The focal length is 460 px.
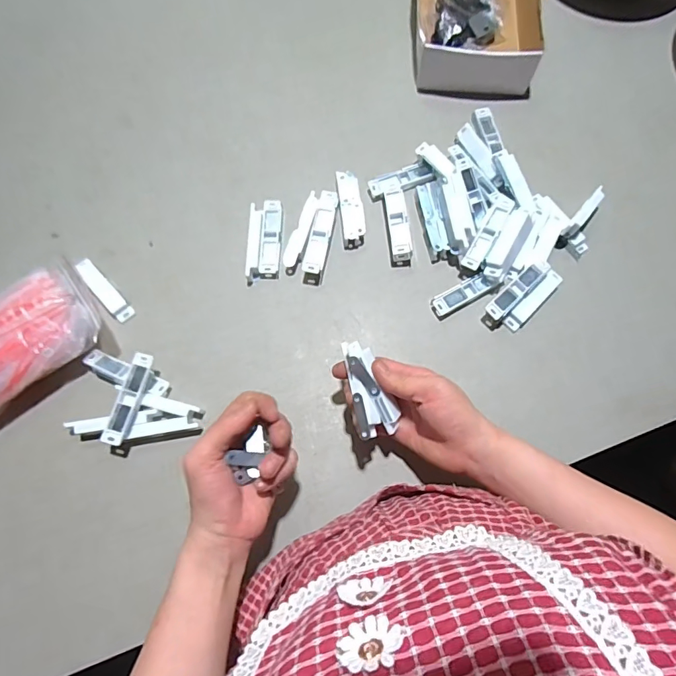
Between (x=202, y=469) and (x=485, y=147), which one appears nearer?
(x=202, y=469)

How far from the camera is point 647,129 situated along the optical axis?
0.609m

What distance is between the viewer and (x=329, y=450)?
49.5 centimetres

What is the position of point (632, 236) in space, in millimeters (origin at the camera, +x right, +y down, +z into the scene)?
(369, -126, 558)

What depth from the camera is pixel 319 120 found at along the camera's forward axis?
619 millimetres

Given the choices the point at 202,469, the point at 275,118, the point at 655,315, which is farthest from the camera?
the point at 275,118

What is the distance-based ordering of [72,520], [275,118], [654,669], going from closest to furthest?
[654,669] → [72,520] → [275,118]

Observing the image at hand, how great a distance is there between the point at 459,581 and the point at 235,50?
705 millimetres

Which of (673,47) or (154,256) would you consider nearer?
(154,256)

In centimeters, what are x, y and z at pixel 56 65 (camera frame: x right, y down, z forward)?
(-38.9, -37.8, 67.0)

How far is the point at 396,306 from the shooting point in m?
0.542

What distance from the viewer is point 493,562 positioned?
0.217 m

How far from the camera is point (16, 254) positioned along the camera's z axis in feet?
1.856

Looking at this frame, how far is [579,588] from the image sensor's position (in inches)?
7.46

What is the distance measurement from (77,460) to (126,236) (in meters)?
0.268

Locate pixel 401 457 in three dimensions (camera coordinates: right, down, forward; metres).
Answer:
(0.070, 0.130, 0.489)

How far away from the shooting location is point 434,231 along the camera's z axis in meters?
0.550

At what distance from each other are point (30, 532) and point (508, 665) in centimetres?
49.8

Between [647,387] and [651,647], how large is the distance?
42.5 centimetres

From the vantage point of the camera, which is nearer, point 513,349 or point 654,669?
point 654,669

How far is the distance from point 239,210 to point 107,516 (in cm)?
38.1

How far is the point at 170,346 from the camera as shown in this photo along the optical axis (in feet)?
1.745

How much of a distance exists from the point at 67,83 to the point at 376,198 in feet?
1.512
